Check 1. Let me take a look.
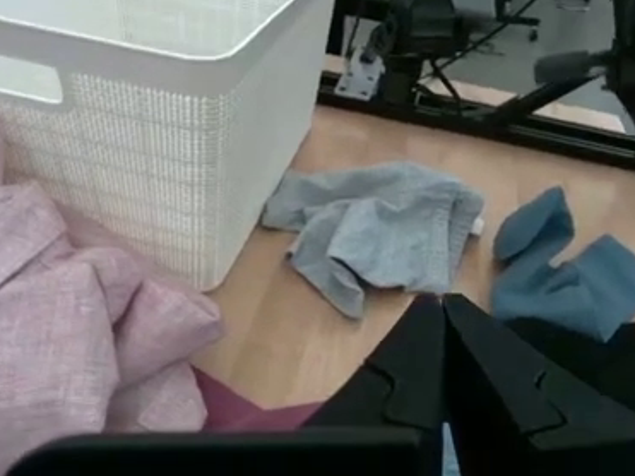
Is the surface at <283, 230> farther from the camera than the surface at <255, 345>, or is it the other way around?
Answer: surface at <283, 230>
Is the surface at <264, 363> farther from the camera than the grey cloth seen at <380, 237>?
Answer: No
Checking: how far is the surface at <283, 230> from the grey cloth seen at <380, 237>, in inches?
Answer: 4.0
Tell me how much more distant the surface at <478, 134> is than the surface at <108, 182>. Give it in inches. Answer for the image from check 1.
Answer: 13.2
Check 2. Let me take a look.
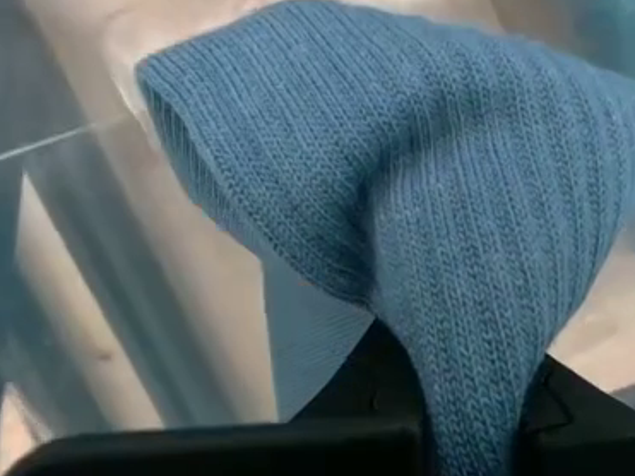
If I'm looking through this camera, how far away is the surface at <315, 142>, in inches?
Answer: 3.4
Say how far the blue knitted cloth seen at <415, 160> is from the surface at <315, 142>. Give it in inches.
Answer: 0.6
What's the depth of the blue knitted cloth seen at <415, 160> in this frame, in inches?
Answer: 3.4
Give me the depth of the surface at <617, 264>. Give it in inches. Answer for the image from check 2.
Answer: 9.1
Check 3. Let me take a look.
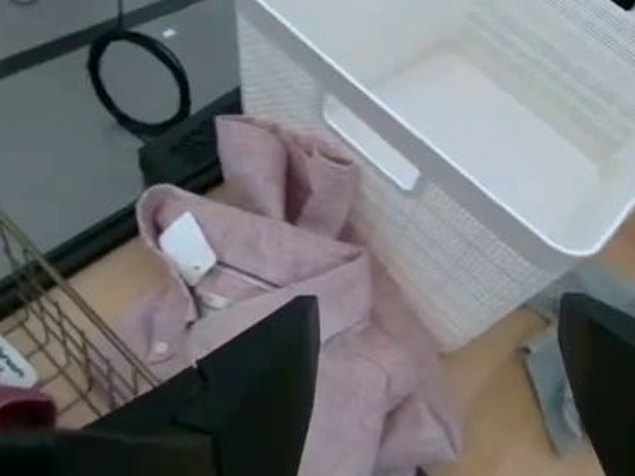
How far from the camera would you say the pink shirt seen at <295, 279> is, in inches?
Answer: 14.8
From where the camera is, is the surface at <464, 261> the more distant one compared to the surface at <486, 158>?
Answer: No
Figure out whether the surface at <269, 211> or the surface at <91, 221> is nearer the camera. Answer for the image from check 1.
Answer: surface at <91, 221>
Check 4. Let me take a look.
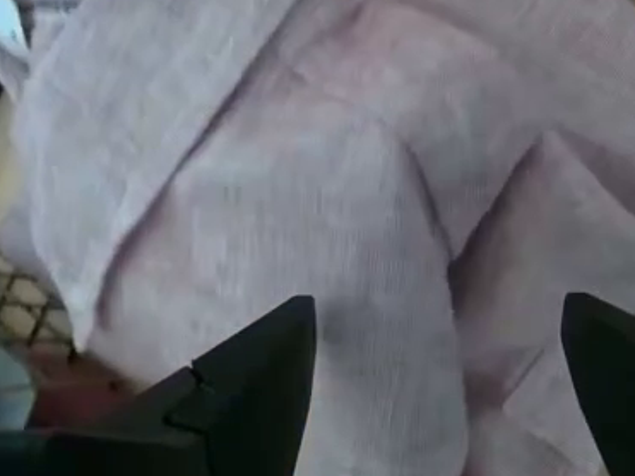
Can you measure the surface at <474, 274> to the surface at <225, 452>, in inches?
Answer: 3.1
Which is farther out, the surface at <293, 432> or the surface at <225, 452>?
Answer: surface at <293, 432>
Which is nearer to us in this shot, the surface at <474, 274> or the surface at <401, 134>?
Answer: surface at <401, 134>
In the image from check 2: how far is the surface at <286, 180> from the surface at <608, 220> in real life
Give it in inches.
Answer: 2.0
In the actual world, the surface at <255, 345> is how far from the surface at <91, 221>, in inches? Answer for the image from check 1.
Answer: 6.0
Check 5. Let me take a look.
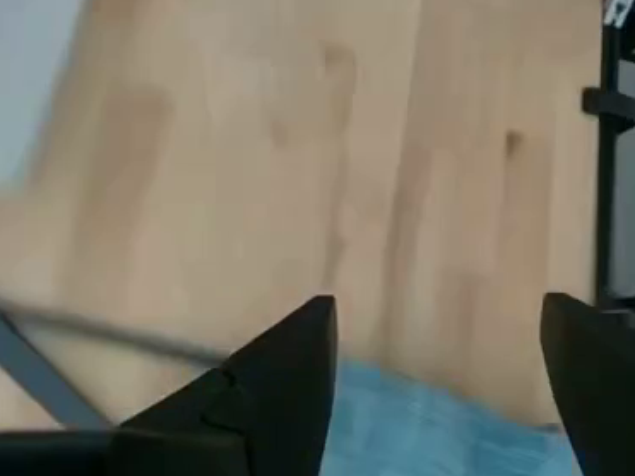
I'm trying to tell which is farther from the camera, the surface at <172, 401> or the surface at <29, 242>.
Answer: surface at <29, 242>
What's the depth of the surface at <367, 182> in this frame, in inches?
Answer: 18.3
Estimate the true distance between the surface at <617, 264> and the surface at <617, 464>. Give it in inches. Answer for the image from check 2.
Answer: 8.8
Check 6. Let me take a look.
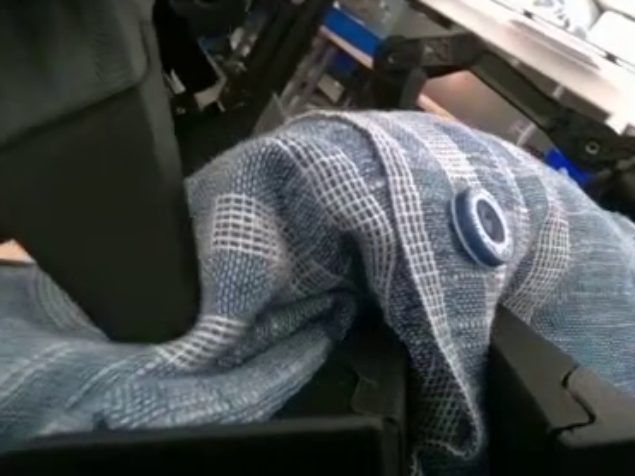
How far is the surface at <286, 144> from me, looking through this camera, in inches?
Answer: 3.1
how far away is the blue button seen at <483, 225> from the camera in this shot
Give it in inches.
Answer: 3.1
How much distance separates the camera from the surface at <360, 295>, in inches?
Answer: 3.3
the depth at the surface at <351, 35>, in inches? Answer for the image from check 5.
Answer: 19.4
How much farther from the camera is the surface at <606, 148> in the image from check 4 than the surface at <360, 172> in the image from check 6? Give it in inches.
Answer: 1.8
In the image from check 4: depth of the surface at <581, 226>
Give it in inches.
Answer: 4.4
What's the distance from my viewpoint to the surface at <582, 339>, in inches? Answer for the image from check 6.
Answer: 3.8
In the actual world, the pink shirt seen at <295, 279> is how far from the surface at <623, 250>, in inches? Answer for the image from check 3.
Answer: 15.6
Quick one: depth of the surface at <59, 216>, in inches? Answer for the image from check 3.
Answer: 57.9
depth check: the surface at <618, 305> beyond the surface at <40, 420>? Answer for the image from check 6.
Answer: Yes
